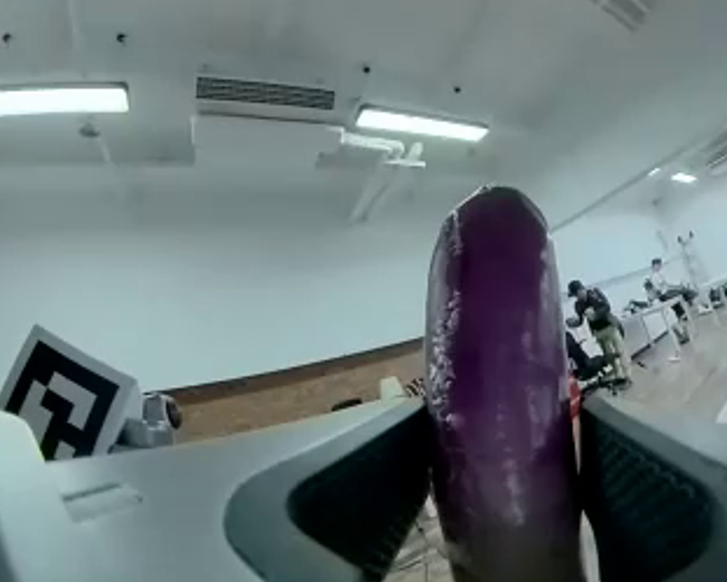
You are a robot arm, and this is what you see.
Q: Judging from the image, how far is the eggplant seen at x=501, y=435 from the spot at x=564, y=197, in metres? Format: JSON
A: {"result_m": 3.96}
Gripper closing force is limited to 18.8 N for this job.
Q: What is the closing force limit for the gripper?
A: 18.8 N
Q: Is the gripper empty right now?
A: No
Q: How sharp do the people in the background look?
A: They look soft and blurry, with little fine detail visible.
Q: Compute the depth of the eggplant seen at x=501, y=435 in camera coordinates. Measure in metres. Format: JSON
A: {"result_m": 0.10}
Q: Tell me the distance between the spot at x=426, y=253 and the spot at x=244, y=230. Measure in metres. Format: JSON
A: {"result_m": 1.95}
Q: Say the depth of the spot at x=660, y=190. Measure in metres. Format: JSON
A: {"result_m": 4.42}
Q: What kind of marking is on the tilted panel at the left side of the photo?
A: A blocky black-and-white pattern
